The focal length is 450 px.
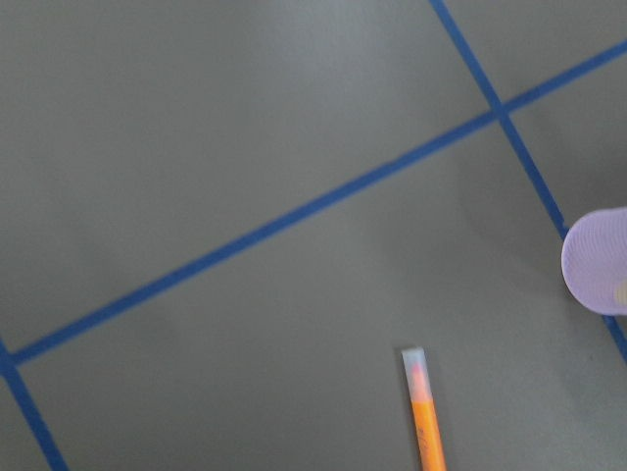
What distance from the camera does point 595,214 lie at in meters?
0.334

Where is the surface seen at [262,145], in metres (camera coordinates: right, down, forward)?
(-0.038, -0.068, 0.336)

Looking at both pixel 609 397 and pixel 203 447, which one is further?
pixel 609 397

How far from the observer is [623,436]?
350 mm

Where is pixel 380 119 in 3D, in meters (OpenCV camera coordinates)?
(0.051, -0.090, 0.346)

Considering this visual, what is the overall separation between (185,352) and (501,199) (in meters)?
0.262

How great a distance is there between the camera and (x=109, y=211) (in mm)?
322

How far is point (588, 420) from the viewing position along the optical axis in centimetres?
34.8

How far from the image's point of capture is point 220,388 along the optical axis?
0.322 m

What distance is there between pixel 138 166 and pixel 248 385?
17.5 cm

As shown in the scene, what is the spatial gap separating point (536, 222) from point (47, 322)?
1.201 feet

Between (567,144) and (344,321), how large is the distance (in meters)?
0.226

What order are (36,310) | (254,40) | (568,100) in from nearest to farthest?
1. (36,310)
2. (254,40)
3. (568,100)

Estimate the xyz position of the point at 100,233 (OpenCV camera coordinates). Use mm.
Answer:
(-150, -3, 321)

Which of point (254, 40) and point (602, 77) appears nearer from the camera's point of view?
point (254, 40)

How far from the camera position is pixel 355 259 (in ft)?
1.107

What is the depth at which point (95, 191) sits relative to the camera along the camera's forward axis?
1.056 ft

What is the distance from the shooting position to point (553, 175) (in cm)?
35.8

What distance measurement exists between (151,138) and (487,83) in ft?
0.852

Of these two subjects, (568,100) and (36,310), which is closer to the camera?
(36,310)

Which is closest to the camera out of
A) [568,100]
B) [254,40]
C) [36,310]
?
[36,310]

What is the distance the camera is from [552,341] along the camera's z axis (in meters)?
0.348

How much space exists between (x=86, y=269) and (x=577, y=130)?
0.387 meters
